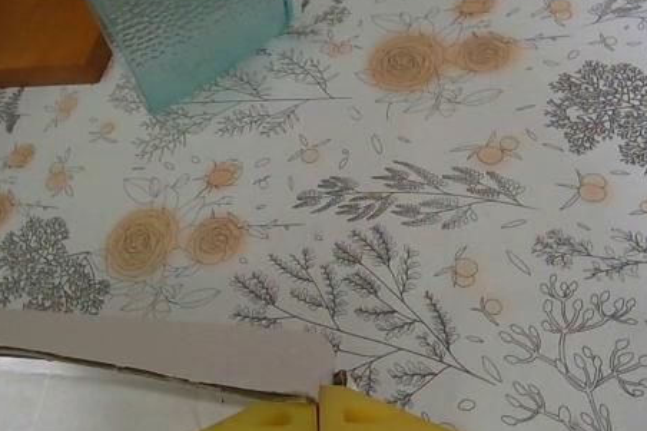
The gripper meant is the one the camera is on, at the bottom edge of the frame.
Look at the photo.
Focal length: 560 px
Operator: I'm aiming for the brown wooden board at x=35, y=35: left or right from here?
Robot: left
Operator: The brown wooden board at x=35, y=35 — how far ahead of the fingertips along the approach axis in millimeters?
Robot: approx. 321 millimeters
Operator: side-to-side offset of the teal textured cup at x=181, y=17 from fingertips
(Unit: millimeters)
Robot: left by 65 millimeters
Operator: What distance separates the teal textured cup at x=181, y=17 from the camera in millimeters?
Robot: approx. 283 millimeters
Operator: In the gripper frame, what's the up/down move from the current aim to the teal textured cup at x=181, y=17 in millimeters?
Robot: up by 39 millimeters
